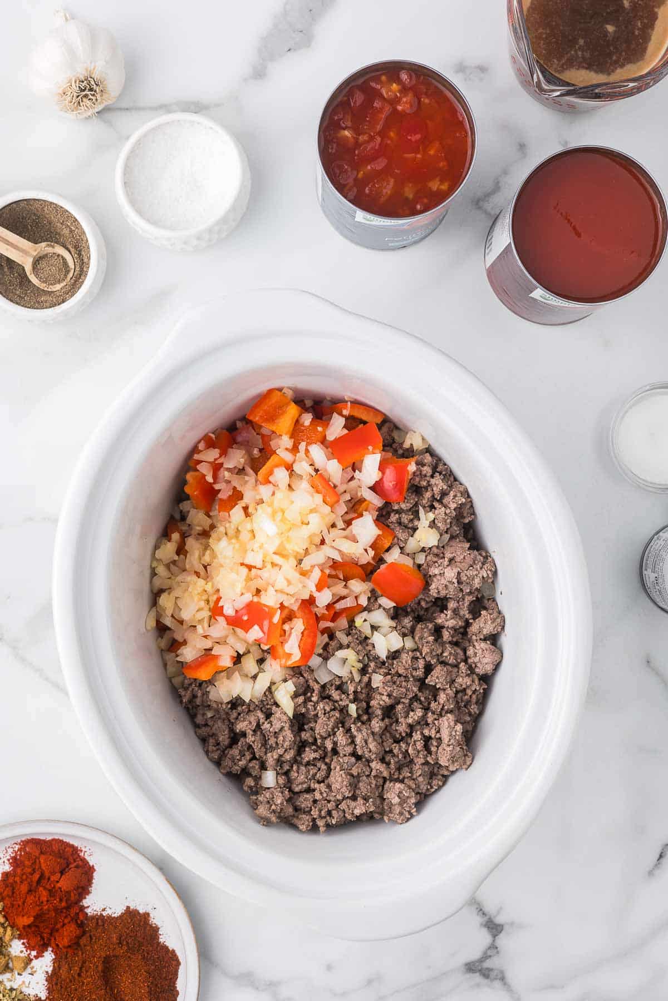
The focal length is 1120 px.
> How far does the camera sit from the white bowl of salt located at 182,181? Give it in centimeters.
60.2 cm
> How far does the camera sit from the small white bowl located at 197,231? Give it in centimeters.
59.0 cm
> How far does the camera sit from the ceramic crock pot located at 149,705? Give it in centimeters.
52.6 cm
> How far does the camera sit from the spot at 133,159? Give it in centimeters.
59.8 cm
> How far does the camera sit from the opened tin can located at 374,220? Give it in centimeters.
54.4 cm
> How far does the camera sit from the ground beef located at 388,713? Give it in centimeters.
55.3 cm
